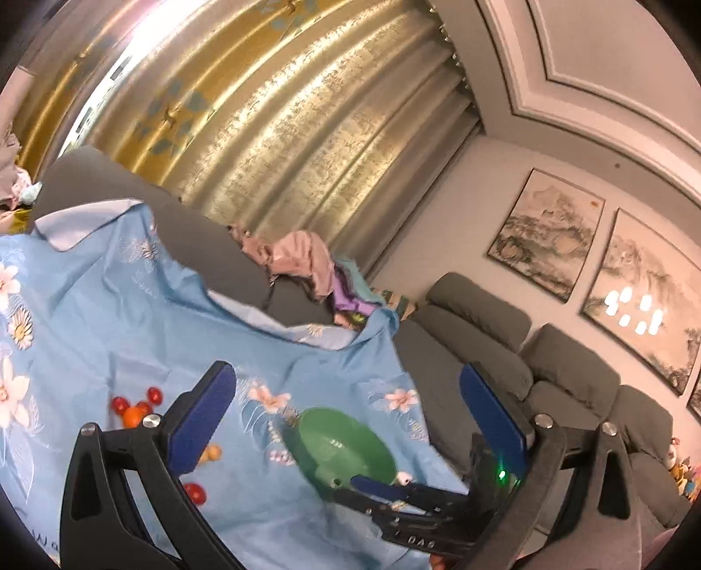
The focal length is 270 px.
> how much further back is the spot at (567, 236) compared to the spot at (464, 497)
111.0 cm
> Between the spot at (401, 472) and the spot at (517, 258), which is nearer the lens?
the spot at (401, 472)
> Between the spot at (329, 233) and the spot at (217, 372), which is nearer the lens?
the spot at (217, 372)
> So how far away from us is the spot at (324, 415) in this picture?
49.5 cm
